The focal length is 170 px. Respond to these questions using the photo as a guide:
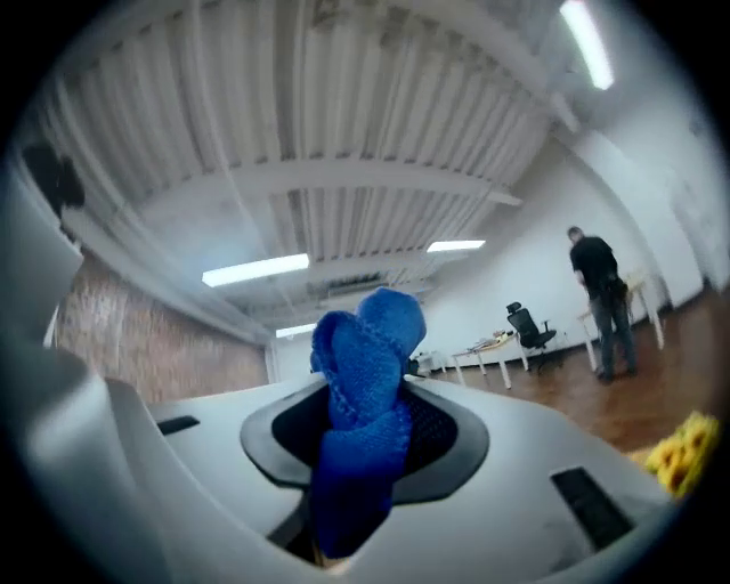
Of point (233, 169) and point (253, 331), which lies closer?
point (233, 169)

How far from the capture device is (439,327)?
200.66 inches

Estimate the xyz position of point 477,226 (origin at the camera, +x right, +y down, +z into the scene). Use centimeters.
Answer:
(242.2, -131.1, 321.9)

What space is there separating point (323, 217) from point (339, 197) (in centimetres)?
33.8

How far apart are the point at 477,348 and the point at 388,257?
2.324 meters

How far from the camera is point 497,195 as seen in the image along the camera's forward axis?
1994 mm

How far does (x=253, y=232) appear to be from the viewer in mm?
1529

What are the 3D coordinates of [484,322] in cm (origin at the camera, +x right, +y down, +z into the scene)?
(281.0, 84.0, 354.8)

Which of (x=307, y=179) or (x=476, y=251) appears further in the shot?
(x=476, y=251)

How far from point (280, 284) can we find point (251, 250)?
2.419 feet

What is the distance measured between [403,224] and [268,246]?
206.3 cm

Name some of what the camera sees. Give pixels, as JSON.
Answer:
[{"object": "cloth", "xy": [362, 399]}]

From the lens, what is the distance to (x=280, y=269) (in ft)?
5.758

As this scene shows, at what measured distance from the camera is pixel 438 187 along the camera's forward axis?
1677 mm

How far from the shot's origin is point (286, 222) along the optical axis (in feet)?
6.456

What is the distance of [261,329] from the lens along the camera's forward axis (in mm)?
4046

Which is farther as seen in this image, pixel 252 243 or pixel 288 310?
pixel 288 310

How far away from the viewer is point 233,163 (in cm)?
110.8
